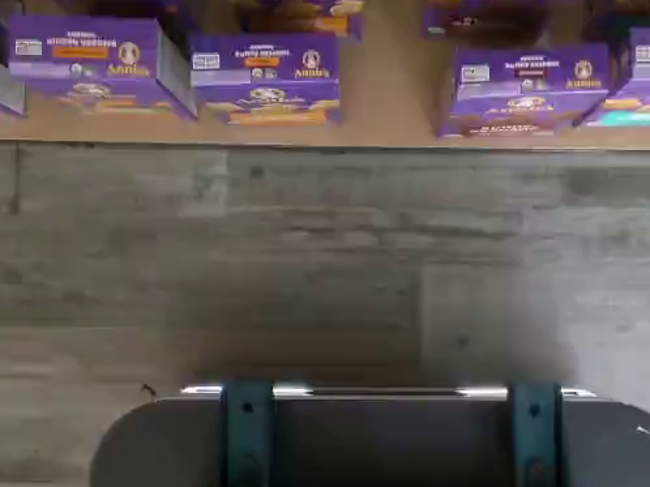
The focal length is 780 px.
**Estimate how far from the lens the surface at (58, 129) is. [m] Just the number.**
0.963

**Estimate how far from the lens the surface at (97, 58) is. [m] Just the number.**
0.751

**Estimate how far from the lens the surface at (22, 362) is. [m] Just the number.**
1.018

